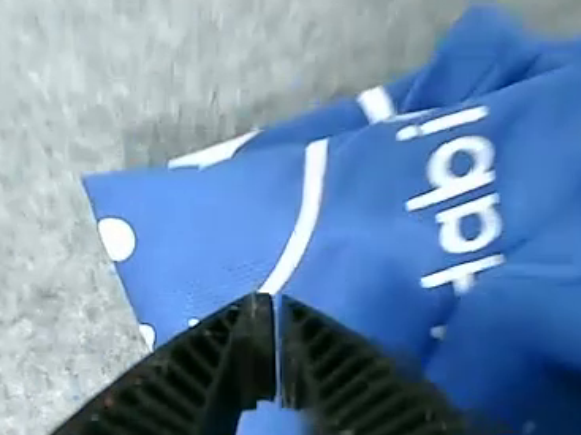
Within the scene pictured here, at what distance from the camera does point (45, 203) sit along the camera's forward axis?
18.6 centimetres

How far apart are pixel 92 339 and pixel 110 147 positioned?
0.05 meters

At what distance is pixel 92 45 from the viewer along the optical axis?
17.7cm

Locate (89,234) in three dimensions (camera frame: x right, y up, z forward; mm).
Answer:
(-52, -4, 188)

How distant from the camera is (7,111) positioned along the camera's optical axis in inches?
7.15

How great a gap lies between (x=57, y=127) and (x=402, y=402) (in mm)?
120

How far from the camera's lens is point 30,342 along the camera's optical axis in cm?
19.4

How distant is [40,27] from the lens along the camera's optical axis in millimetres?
177

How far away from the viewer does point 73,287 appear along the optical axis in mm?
191

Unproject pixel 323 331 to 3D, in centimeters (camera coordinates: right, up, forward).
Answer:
(0.6, -1.9, 12.0)

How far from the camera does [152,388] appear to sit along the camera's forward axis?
0.348ft

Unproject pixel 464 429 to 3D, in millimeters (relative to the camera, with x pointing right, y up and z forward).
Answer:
(23, -28, 95)

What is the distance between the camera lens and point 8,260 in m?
0.19

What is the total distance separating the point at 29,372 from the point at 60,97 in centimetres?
7.4

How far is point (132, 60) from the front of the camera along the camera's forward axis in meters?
0.18
